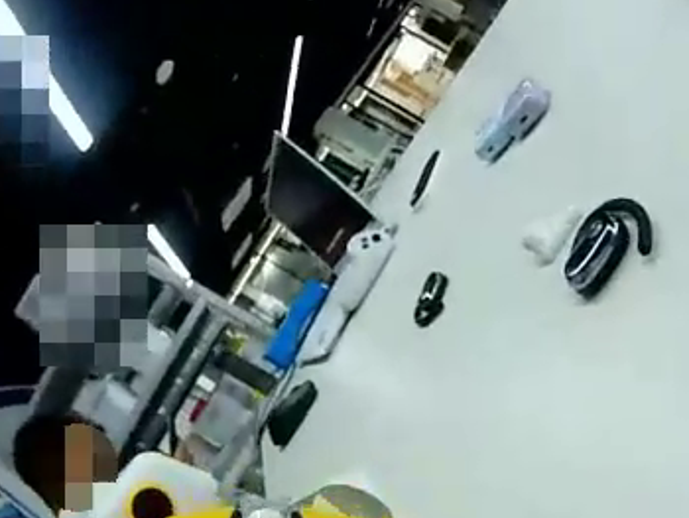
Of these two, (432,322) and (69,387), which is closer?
(432,322)

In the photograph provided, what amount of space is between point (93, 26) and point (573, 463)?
279.0 cm

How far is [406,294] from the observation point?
403 millimetres

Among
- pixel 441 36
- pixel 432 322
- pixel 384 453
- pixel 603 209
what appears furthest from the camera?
pixel 441 36

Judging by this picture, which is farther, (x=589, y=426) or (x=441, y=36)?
(x=441, y=36)

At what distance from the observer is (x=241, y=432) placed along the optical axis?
198.6 cm

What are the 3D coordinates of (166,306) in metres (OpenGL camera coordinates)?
(-1.428, -0.365, -3.117)

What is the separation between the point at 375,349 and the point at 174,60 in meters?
3.298

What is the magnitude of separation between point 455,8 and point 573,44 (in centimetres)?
562.3

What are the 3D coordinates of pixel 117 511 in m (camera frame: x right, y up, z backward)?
(-0.107, -0.122, -0.152)

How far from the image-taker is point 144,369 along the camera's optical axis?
6.332 feet

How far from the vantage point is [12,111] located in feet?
5.688

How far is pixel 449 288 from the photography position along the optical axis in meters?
0.296

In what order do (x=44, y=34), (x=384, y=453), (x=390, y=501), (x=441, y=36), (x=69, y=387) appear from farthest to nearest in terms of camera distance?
(x=441, y=36) → (x=69, y=387) → (x=44, y=34) → (x=384, y=453) → (x=390, y=501)

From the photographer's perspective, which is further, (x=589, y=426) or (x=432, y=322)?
(x=432, y=322)

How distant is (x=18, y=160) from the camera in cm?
196.7

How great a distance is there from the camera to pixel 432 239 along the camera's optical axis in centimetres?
42.5

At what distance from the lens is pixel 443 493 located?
0.149 m

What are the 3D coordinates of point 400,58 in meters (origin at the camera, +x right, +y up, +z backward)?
(0.877, 2.828, -5.357)

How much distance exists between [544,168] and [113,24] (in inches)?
109.44

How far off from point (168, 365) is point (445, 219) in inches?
75.35

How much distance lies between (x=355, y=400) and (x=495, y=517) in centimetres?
24.2

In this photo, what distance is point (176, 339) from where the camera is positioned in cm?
197.7
